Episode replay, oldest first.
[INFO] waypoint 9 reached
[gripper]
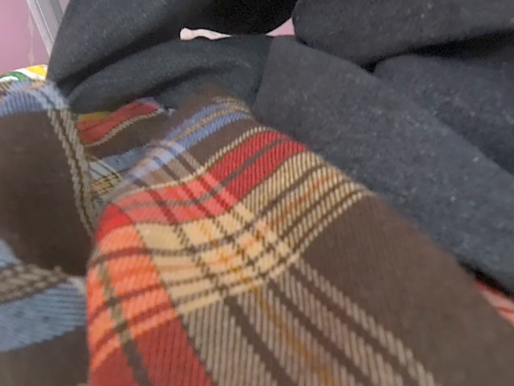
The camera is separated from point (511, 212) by 0.09 meters.
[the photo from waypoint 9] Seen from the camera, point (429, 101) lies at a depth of 0.11 meters.
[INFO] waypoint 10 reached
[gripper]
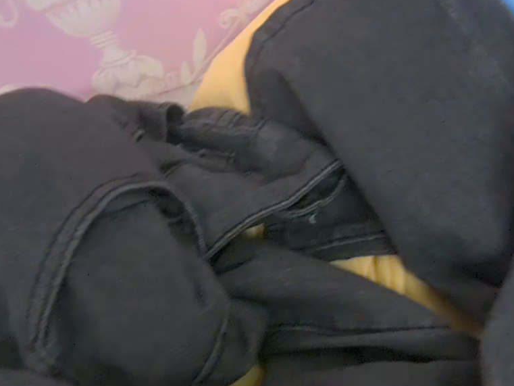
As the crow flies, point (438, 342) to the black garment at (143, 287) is 0.12 meters.
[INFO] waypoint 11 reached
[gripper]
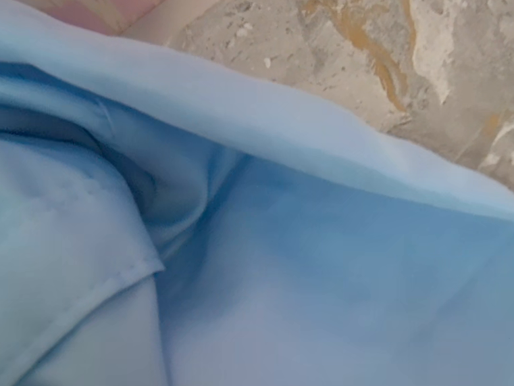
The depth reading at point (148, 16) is 0.21 meters.
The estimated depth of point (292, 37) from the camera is 0.17 meters.
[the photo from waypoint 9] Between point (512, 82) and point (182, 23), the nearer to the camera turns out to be point (512, 82).
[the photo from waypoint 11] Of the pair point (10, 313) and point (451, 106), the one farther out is point (451, 106).
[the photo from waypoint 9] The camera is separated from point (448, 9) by 0.11 meters.
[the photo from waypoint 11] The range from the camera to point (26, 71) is 0.11 meters.
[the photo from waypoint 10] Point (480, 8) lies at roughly 0.21 meters from the camera.
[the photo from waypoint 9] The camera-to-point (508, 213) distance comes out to 0.09 meters.
